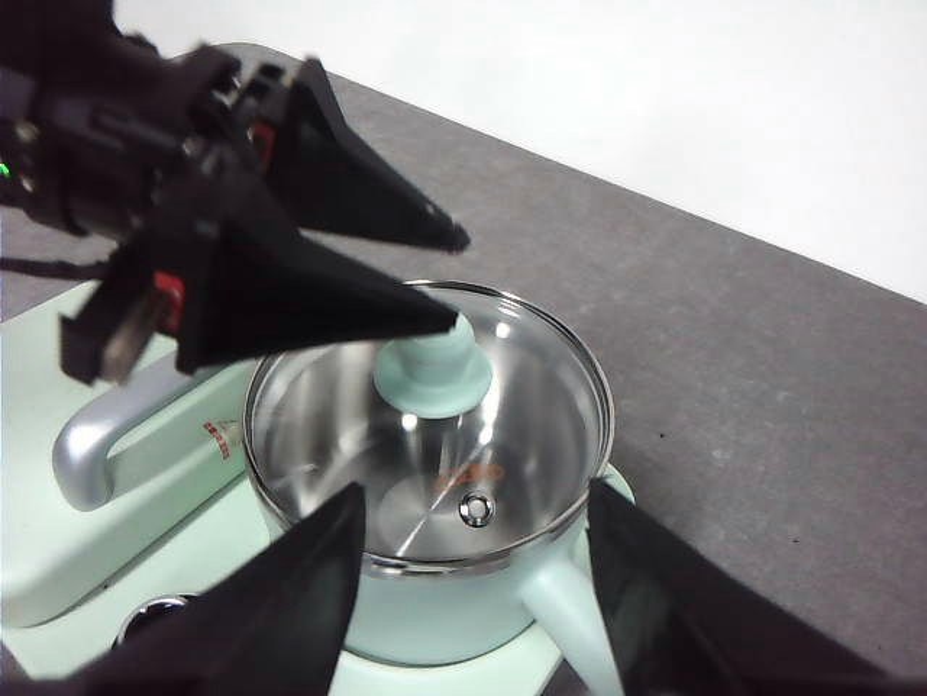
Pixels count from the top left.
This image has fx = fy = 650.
the lid at (535, 406) distance along gripper axis - 0.179 m
the lid at (535, 406) sideways correction - right: 0.029 m
